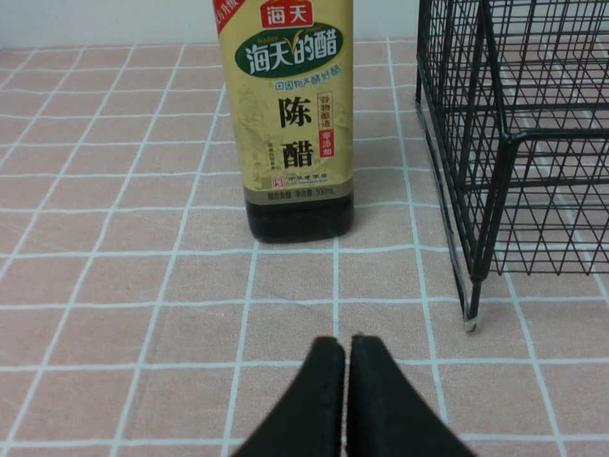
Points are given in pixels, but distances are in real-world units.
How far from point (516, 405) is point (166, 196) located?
0.843ft

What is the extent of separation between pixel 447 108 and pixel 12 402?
291mm

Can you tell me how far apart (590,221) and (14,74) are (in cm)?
50.8

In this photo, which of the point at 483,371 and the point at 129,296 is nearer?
the point at 483,371

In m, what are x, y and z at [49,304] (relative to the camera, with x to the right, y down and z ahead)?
(-0.141, 0.042, 0.327)

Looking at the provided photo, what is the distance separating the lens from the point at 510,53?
21.07 inches

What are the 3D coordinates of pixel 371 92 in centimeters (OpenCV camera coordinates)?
(5.8, -11.8, 49.4)

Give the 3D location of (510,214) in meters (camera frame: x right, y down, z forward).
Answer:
(0.132, -0.009, 0.362)

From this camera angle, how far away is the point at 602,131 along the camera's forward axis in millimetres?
210

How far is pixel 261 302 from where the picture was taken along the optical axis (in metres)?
0.319

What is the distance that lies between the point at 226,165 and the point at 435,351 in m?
0.212

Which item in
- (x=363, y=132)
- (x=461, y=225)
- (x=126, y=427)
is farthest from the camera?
(x=363, y=132)

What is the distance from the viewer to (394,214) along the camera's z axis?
37.1 centimetres

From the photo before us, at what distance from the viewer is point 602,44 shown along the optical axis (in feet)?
1.785

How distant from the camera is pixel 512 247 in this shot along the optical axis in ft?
1.113

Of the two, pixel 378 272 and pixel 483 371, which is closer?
pixel 483 371

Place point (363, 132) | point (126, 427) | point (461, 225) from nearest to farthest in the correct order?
point (126, 427), point (461, 225), point (363, 132)

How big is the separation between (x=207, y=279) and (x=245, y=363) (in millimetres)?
65

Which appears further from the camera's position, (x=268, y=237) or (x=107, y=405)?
(x=268, y=237)

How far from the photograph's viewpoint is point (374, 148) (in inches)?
16.93

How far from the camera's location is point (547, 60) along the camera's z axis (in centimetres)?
49.3

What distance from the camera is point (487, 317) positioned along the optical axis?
11.89 inches

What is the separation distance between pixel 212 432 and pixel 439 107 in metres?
0.246
